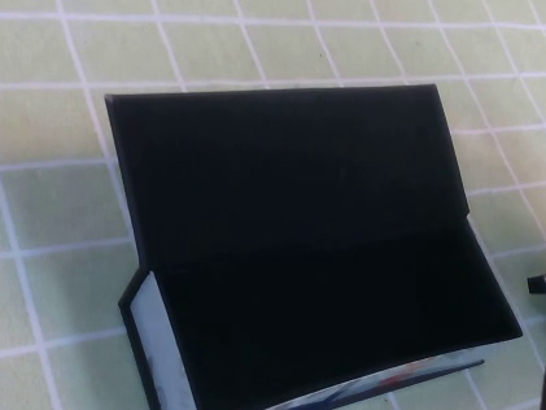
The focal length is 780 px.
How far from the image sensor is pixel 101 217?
338 mm

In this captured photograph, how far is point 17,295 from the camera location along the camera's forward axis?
0.31m

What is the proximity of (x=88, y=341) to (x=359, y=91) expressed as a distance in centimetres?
15.7

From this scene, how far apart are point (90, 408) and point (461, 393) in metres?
0.17

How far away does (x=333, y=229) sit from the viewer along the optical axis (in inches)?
12.51

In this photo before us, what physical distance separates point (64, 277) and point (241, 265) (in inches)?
2.99

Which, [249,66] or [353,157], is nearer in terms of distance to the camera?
[353,157]

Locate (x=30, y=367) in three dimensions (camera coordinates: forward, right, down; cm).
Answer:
(29.5, -9.0, 6.1)

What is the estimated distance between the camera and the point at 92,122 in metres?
0.36

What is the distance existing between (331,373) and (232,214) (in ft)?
0.23

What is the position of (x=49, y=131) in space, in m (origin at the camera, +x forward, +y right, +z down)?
(0.350, -0.097, -0.032)

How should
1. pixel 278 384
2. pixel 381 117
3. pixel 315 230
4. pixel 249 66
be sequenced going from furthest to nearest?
pixel 249 66, pixel 381 117, pixel 315 230, pixel 278 384

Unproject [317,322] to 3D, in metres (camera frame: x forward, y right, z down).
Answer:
(0.295, 0.017, 0.045)

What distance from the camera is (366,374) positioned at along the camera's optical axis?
291mm

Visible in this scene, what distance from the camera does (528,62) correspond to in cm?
50.9

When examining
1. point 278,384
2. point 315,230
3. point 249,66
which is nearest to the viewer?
point 278,384

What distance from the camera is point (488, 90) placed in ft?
1.57

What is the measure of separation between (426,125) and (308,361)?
0.440 ft

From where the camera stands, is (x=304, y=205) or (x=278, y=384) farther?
(x=304, y=205)

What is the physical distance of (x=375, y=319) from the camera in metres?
0.30

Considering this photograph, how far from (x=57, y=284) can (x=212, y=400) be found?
0.288ft

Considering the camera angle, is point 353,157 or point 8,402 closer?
point 8,402

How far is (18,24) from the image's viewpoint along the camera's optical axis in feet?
1.22
